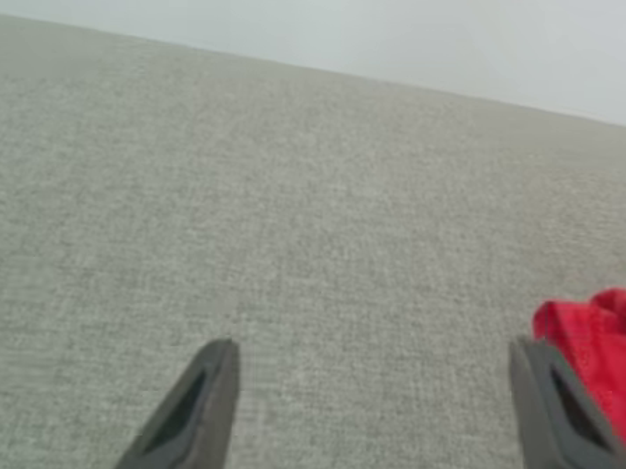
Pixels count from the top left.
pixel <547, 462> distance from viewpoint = 79mm
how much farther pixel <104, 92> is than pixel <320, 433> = 143mm
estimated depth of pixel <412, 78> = 580mm
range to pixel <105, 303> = 195mm
